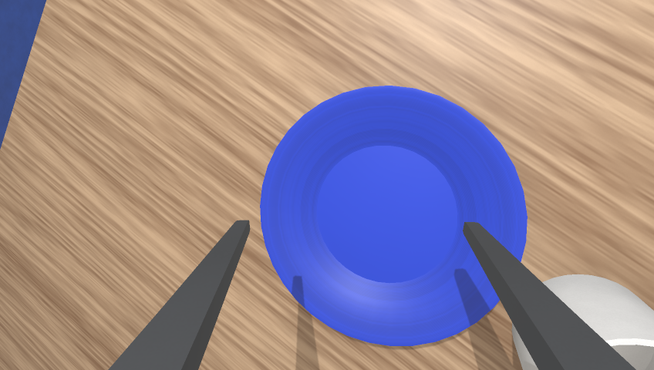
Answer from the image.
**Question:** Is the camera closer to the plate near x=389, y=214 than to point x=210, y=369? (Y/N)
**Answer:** Y

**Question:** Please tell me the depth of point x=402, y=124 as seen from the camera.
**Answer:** approx. 0.246m

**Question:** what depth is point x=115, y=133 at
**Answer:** approx. 0.339m

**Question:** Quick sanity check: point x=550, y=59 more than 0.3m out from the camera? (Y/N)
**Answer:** N

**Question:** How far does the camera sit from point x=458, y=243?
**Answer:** approx. 0.251m

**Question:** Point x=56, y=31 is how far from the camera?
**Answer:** approx. 0.343m

